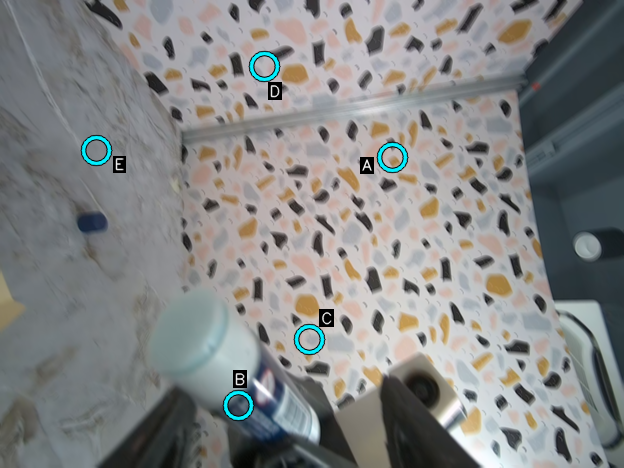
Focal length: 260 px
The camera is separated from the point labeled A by 76.3 cm.
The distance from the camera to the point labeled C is 66.2 cm.
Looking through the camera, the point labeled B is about 7.4 cm away.
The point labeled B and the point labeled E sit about 47.3 cm from each other.
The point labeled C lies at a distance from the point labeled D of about 61.9 cm.
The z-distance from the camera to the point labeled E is 38.5 cm.
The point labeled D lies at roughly 60.7 cm from the camera.
